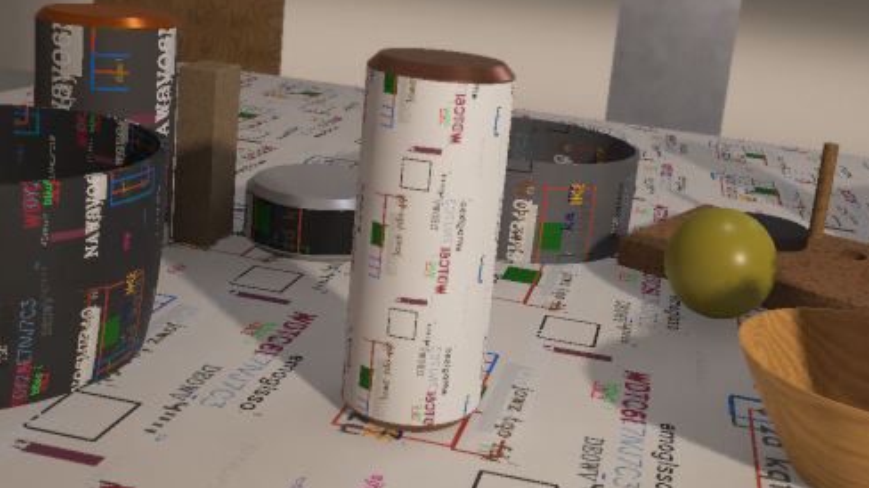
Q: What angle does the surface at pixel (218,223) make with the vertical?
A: 0 deg
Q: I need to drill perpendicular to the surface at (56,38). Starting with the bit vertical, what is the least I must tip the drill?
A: 90 deg
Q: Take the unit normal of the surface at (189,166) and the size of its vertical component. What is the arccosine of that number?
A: 90 deg
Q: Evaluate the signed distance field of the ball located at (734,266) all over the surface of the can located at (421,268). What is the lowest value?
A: 14.0 cm
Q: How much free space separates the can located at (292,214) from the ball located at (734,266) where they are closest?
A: 15.1 cm
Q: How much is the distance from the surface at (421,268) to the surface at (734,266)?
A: 19.5 cm
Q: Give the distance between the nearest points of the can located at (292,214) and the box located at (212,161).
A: 0.6 cm
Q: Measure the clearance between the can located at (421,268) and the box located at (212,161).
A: 17.1 cm
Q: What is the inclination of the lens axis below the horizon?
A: 18 deg
